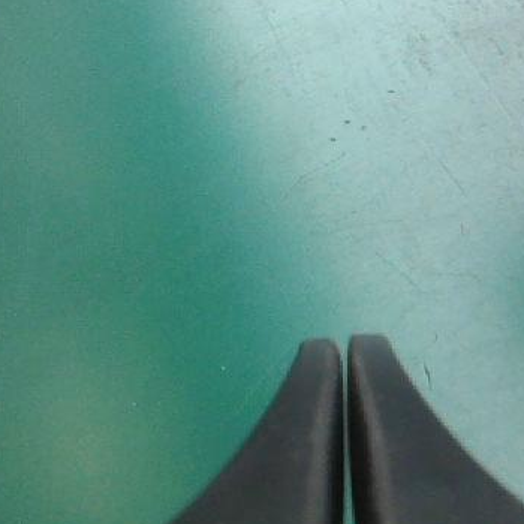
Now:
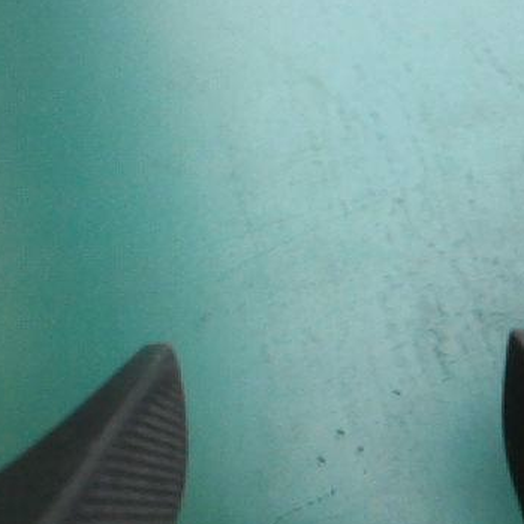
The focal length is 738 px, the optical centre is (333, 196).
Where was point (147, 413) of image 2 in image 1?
on the gripper
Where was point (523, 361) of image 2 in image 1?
on the gripper
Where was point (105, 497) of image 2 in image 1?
on the gripper
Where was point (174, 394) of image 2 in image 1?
on the gripper
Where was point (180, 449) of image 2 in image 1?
on the gripper
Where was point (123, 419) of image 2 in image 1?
on the gripper
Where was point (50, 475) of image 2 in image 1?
on the gripper
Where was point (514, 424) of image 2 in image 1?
on the gripper
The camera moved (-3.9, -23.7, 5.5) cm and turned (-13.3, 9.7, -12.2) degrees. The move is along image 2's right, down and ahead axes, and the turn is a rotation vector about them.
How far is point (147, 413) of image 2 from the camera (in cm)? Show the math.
Match in image 1: it moves with the camera, so can't triangulate
Depth ~ 9.9 cm
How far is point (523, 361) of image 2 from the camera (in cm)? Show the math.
Match in image 1: it moves with the camera, so can't triangulate
Depth ~ 10.6 cm
